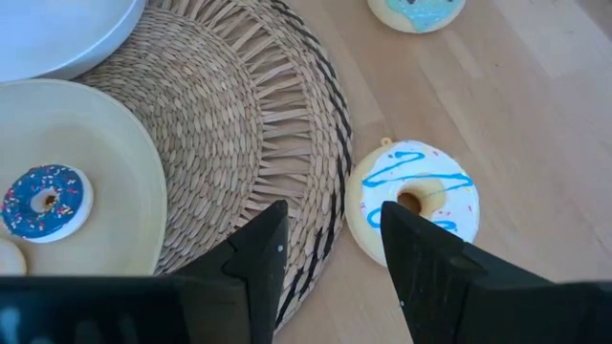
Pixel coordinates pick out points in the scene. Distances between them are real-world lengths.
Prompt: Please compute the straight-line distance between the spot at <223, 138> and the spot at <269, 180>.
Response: 1.9 in

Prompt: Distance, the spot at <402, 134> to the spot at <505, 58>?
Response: 4.5 in

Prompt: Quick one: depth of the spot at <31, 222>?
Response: 7.2 in

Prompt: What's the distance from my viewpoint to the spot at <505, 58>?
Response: 10.0 in

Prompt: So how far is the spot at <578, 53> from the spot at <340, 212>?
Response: 9.6 in

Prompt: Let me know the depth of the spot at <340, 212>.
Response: 8.3 in

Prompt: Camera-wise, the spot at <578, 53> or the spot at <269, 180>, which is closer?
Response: The spot at <269, 180>

